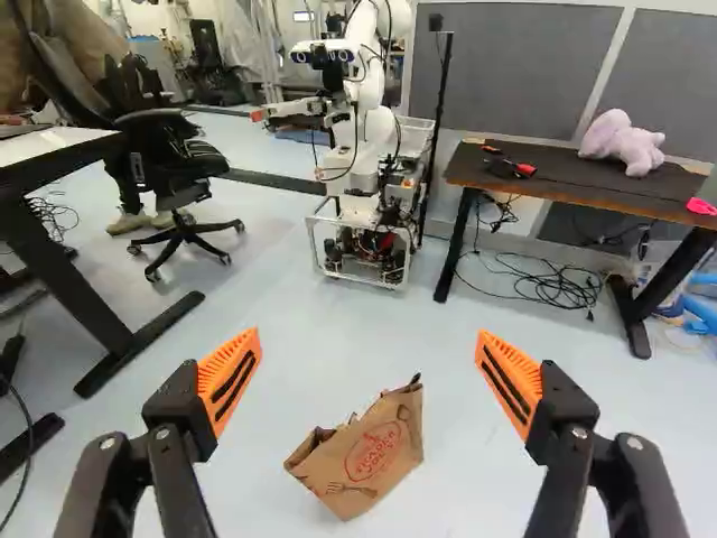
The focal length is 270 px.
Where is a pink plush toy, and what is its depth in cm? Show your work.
Location: (624, 145)
Opposite edges: (587, 128), (663, 158)
Apparent span = √((663 − 587)² + (158 − 128)²) = 82 px
Actual span ≈ 29.8 cm
Depth = focal length × actual span ÷ apparent span = 270 × 29.8 ÷ 82 = 98.1 cm
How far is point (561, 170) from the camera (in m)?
1.042
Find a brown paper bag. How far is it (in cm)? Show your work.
Location: (375, 454)
Opposite edges: (309, 489), (421, 424)
Apparent span = √((421 − 309)² + (489 − 424)²) = 129 px
Actual span ≈ 32.5 cm
Depth = focal length × actual span ÷ apparent span = 270 × 32.5 ÷ 129 = 68.0 cm
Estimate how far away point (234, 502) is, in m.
0.764
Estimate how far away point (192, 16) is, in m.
4.911
